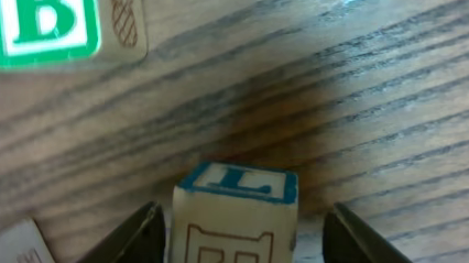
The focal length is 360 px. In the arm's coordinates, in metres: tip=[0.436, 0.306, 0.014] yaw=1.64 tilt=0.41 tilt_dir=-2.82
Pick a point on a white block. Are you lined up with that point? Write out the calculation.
White block: pixel (235, 201)
Spot straight below the gripper: (241, 220)
Offset right in the image ≈ 0.000 m
Offset up in the image ≈ 0.009 m
Image right, in the arm's axes = (cos(yaw), sin(yaw)) = (cos(1.64), sin(1.64)) = (-0.069, 0.998)
Image up, in the arm's axes = (-sin(yaw), cos(yaw)) = (-0.998, -0.069)
Move = offset right × image right + offset up × image up = 0.000 × (-0.069, 0.998) + 0.009 × (-0.998, -0.069) = (-0.009, -0.001) m
Target = tip + move = (0.436, 0.306) + (-0.009, -0.001) = (0.427, 0.305) m
Length of the move = √((-0.009)² + (-0.001)²) = 0.009 m
Lined up (within 0.02 m)? 0.009 < 0.02, so yes
